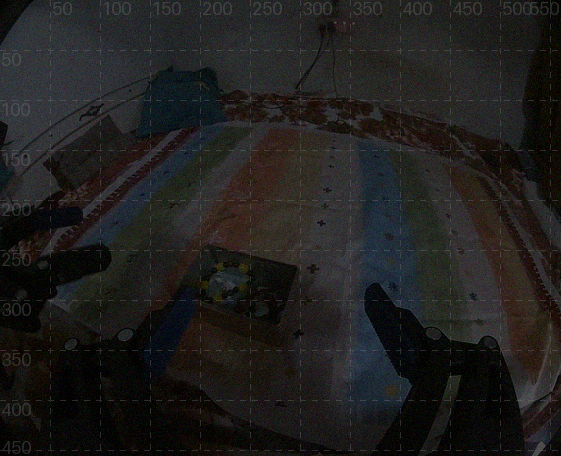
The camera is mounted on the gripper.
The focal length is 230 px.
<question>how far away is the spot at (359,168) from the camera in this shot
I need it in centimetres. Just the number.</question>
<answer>59.1</answer>
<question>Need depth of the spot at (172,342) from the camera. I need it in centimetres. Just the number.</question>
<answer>7.9</answer>
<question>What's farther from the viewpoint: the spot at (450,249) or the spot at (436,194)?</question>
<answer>spot at (436,194)</answer>
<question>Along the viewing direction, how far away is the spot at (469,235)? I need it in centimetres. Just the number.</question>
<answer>41.0</answer>
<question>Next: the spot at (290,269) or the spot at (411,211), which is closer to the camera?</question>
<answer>spot at (290,269)</answer>
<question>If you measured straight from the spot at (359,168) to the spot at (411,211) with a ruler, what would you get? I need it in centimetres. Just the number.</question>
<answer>20.0</answer>
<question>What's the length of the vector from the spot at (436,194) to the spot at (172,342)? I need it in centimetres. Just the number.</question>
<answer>67.3</answer>
